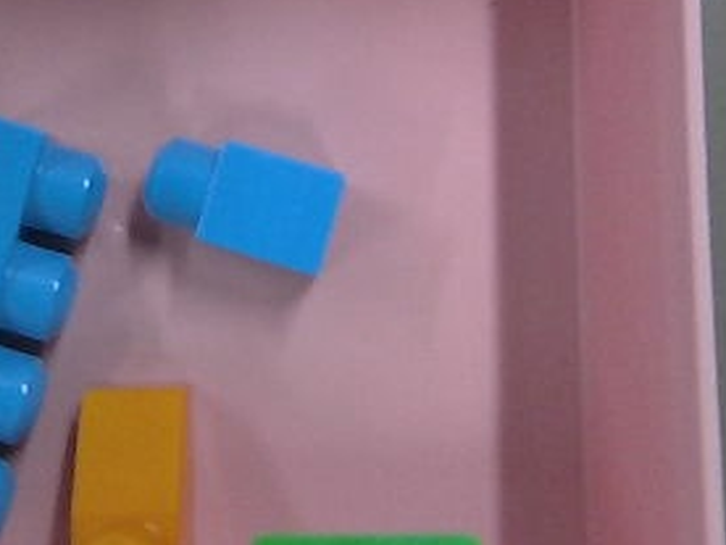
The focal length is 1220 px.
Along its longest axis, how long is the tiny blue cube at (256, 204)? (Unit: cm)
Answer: 5.8 cm
